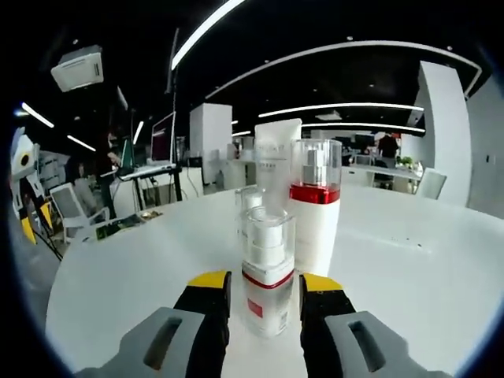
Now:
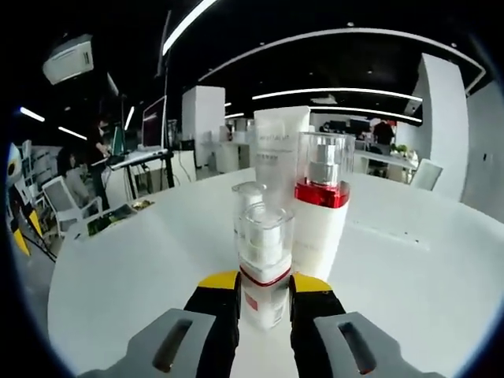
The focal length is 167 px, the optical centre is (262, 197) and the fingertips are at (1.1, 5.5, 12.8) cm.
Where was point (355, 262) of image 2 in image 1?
[358, 266]
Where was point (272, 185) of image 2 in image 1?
[271, 190]
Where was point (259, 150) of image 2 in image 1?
[259, 159]
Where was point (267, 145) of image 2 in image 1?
[266, 154]
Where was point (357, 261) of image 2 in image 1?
[359, 265]
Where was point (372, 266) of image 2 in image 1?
[375, 270]
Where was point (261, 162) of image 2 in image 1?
[261, 170]
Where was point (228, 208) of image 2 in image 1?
[233, 218]
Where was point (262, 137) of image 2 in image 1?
[261, 147]
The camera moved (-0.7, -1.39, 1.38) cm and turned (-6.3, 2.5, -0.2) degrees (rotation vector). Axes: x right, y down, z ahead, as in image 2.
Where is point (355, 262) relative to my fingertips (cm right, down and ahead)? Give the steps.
Match in image 1: (358, 266)
Lens distortion: too large to triangulate
Depth ≈ 19.9 cm
Right of the camera ≈ 13.3 cm
Down from the camera ≈ 9.3 cm
Offset = (right, down, depth) − fingertips = (13.3, 9.3, 19.9) − (1.1, 5.5, 12.8) = (12.2, 3.8, 7.1) cm
Between the fingers? no
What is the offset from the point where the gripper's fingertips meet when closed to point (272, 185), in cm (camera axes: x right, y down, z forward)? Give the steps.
Match in image 1: (271, 190)
Lens distortion: small
With the camera's turn undone = (271, 190) rotated by (6.3, -2.5, 0.2) degrees = (264, 171)
Disparity in y = 171 − 185 = -14 px
Pixels from centre = 171 − 197 = -26 px
Depth = (focal length × move down − pixels from centre × move ahead) ÷ disparity = (167 × (-1.39) − (-26) × 1.38) ÷ (-14) = (-232.13 − (-35.88)) ÷ (-14) = -196.25 ÷ (-14) = 14.0 cm
Right of the camera = (x − centre x) × depth ÷ focal length = (272 − 262) × 14.0 ÷ 167 = 0.8 cm
Down from the camera = (y − centre y) × depth ÷ focal length = (185 − 197) × 14.0 ÷ 167 = -1.0 cm
Offset = (right, down, depth) − fingertips = (0.8, -1.0, 14.0) − (1.1, 5.5, 12.8) = (-0.3, -6.5, 1.2) cm
Between the fingers? no
